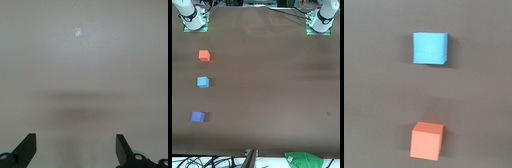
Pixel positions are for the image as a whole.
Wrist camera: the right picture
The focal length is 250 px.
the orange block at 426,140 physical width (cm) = 6.8
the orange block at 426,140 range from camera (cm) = 55.7
